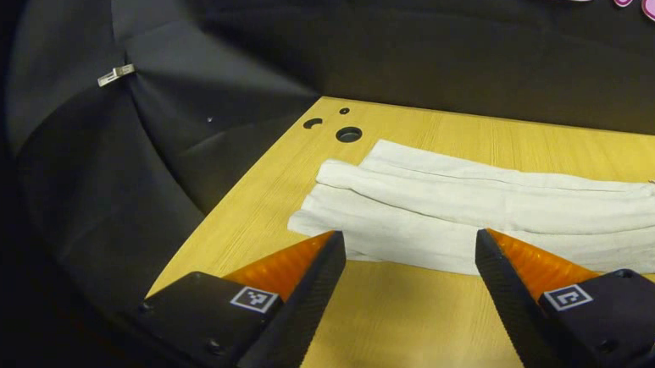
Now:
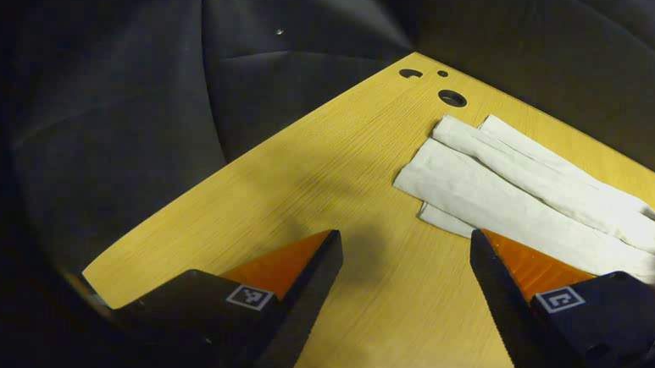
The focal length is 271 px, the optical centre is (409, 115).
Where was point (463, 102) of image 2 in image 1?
[359, 134]
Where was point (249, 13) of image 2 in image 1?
[180, 112]
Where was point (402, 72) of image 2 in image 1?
[306, 124]
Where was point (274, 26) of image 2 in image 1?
[203, 116]
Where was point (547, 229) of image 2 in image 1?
[428, 239]
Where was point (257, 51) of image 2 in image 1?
[199, 138]
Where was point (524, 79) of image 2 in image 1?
[410, 94]
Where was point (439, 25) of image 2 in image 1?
[319, 73]
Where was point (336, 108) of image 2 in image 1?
[252, 174]
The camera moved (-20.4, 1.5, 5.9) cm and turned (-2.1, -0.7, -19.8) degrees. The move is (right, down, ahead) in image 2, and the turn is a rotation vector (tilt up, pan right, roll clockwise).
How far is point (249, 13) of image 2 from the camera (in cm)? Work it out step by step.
Match in image 1: (180, 112)
Lens distortion: too large to triangulate
Depth ≈ 44.3 cm
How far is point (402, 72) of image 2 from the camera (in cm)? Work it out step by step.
Match in image 1: (306, 124)
Lens distortion: too large to triangulate
Depth ≈ 51.8 cm
